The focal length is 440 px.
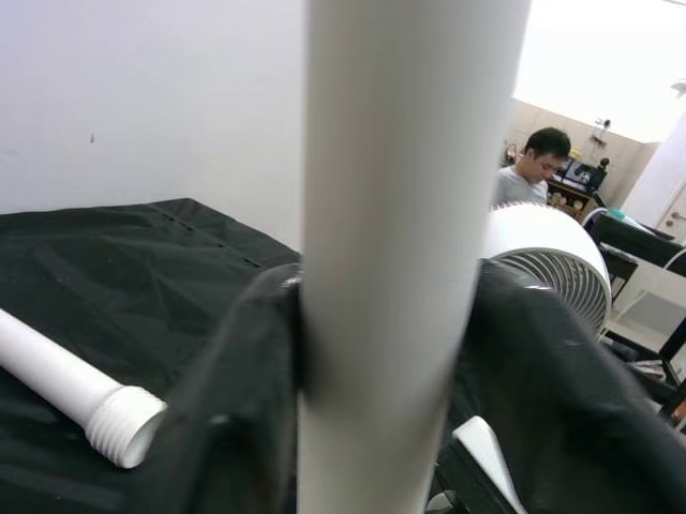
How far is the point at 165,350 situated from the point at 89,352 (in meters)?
0.065

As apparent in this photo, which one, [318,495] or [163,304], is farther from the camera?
[163,304]

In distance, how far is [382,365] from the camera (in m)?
0.072

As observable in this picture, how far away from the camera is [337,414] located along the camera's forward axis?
79 millimetres

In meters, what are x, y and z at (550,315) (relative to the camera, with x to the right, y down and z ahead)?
(0.031, 0.010, 0.065)

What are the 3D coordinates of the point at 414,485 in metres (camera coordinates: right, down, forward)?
(0.014, 0.049, 0.089)

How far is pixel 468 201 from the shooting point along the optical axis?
0.063m

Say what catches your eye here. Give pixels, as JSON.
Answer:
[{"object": "white fan", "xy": [548, 252]}, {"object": "seated person", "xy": [530, 166]}]

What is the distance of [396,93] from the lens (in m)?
0.057

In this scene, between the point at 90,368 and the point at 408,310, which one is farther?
the point at 90,368

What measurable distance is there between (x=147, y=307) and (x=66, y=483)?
0.220 m

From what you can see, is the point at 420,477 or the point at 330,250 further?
the point at 420,477

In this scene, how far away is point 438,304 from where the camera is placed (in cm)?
6.8

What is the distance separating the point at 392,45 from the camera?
55 mm

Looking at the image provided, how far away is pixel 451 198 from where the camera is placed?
0.203 feet

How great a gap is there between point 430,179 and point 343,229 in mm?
15

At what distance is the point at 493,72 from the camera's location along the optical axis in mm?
58

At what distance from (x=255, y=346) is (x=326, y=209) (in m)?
0.023
